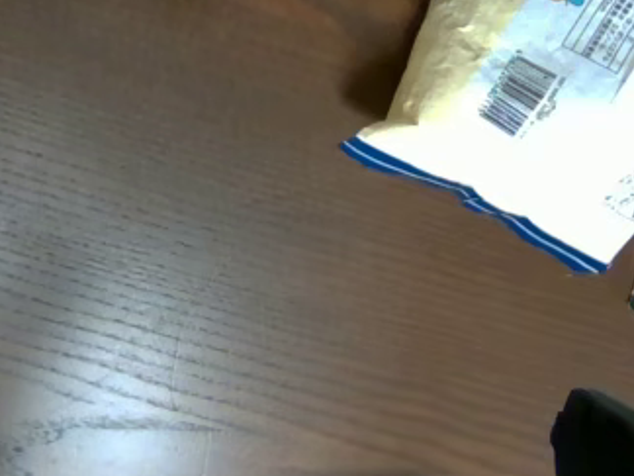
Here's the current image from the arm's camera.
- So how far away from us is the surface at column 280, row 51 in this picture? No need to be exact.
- 24 centimeters
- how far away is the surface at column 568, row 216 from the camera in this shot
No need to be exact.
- 25 centimeters
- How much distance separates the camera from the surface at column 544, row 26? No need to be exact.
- 22 centimeters
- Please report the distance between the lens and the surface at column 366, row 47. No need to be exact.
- 25 centimeters
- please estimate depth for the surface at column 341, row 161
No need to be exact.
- 26 centimeters
